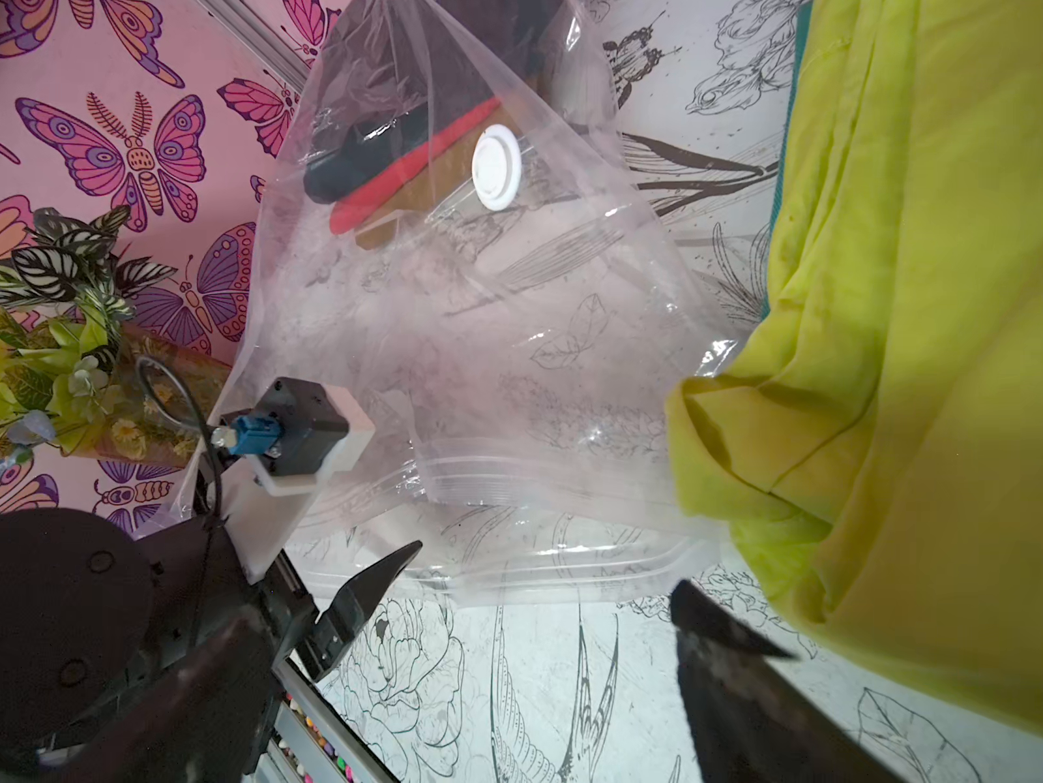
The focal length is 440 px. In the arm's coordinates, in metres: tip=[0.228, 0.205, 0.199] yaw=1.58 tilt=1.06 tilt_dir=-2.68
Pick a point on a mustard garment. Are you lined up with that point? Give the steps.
Mustard garment: pixel (888, 447)
Spot straight below the gripper: (696, 619)
Offset right in the image: about 0.085 m
Offset up in the image: about 0.045 m
Image right, in the arm's axes = (cos(yaw), sin(yaw)) = (cos(1.58), sin(1.58)) = (-0.009, 1.000)
Image up, in the arm's axes = (-sin(yaw), cos(yaw)) = (-1.000, -0.009)
Move = offset right * image right + offset up * image up = 0.085 * (-0.009, 1.000) + 0.045 * (-1.000, -0.009) = (-0.046, 0.085) m
Target = tip + move = (0.228, 0.205) + (-0.046, 0.085) = (0.182, 0.290) m
Distance to move = sqrt((-0.046)^2 + 0.085^2) = 0.097 m
Lined up (within 0.02 m)? 0.097 >= 0.02, so no
